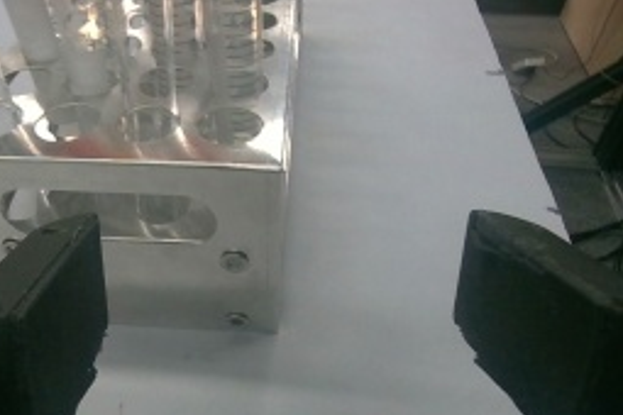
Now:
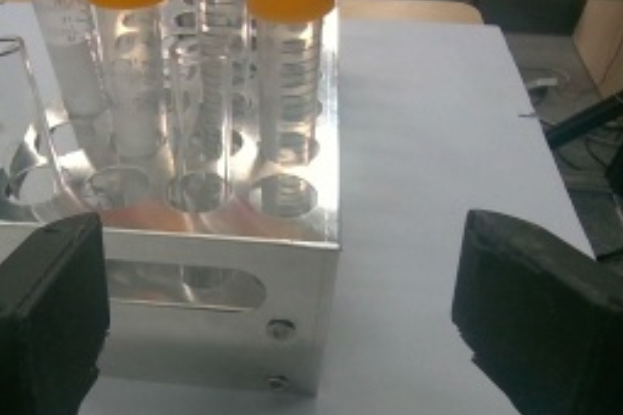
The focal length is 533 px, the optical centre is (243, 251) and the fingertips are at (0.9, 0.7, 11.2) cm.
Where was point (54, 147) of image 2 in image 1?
[10, 89]
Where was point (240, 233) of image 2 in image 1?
[187, 158]
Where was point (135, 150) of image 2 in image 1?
[88, 89]
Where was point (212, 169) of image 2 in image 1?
[162, 103]
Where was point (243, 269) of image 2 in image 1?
[191, 196]
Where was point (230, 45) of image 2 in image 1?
out of view
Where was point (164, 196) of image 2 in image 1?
[115, 129]
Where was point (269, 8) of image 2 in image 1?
out of view
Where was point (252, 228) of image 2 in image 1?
[199, 153]
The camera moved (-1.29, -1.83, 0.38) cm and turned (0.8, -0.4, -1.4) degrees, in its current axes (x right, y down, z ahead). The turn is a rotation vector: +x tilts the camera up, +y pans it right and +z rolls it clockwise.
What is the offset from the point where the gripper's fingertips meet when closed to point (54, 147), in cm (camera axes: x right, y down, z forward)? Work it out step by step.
In image 1: (10, 89)
Lens distortion: small
Corrected for the turn = (10, 89) rotated by (-0.8, 0.4, 1.4) degrees = (19, 92)
Shift in y = 92 - 147 = -55 px
Pixels from centre = 92 - 251 = -159 px
Depth = (focal length · move down - pixels from centre · move ahead) / shift = (533 · (-1.83) - (-159) · 0.38) / (-55) = (-975.39 - (-60.42)) / (-55) = -914.97 / (-55) = 16.6 cm
Right of the camera = (x - centre x) · depth / focal length = (54 - 243) · 16.6 / 533 = -5.9 cm
Down from the camera = (y - centre y) · depth / focal length = (147 - 251) · 16.6 / 533 = -3.2 cm
From the fingertips = (right, down, depth) - fingertips = (-5.9, -3.2, 16.6) - (0.9, 0.7, 11.2) = (-6.8, -3.9, 5.4) cm
Between the fingers? no
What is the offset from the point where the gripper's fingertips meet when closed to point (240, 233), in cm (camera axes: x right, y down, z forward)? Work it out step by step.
In image 1: (187, 158)
Lens distortion: small
Corrected for the turn = (187, 158) rotated by (-0.8, 0.4, 1.4) degrees = (193, 164)
Shift in y = 164 - 233 = -69 px
Pixels from centre = 164 - 251 = -87 px
Depth = (focal length · move down - pixels from centre · move ahead) / shift = (533 · (-1.83) - (-87) · 0.38) / (-69) = (-975.39 - (-33.06)) / (-69) = -942.33 / (-69) = 13.7 cm
Right of the camera = (x - centre x) · depth / focal length = (240 - 243) · 13.7 / 533 = -0.1 cm
Down from the camera = (y - centre y) · depth / focal length = (233 - 251) · 13.7 / 533 = -0.5 cm
From the fingertips = (right, down, depth) - fingertips = (-0.1, -0.5, 13.7) - (0.9, 0.7, 11.2) = (-1.0, -1.2, 2.5) cm
Between the fingers? no
